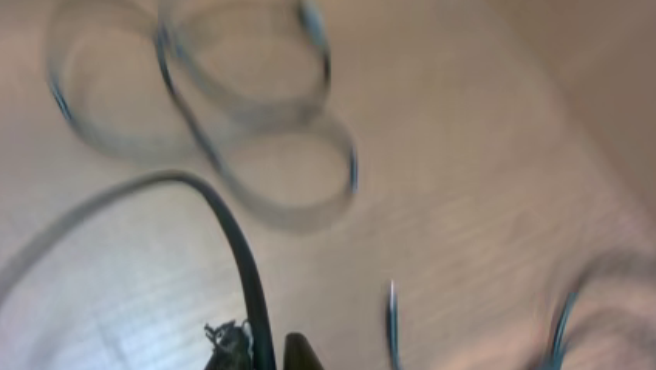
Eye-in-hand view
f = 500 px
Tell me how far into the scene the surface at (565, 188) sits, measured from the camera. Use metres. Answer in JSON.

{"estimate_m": 0.451}

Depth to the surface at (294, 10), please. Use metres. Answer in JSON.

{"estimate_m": 0.469}

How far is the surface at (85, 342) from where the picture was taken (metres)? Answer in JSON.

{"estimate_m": 0.313}

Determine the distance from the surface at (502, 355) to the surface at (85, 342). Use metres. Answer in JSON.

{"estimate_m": 0.288}

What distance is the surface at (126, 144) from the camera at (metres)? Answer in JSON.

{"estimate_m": 0.375}

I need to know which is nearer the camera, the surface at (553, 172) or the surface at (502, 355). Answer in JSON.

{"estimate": "surface at (502, 355)"}

